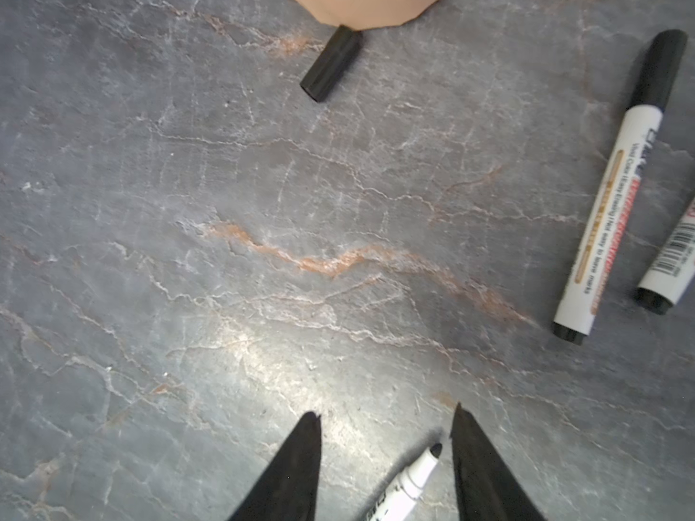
[request] A person stands across from the camera looking straight at it. To that person, is the black cap at x=343, y=45 on the right or left side of the pen cap at x=668, y=45?
[reply] Right.
[request] If the robot's rightward approach in the camera view was meant to end in line with the pen cap at x=668, y=45, which error did it make, stopped short or overshot?
[reply] Stopped short.
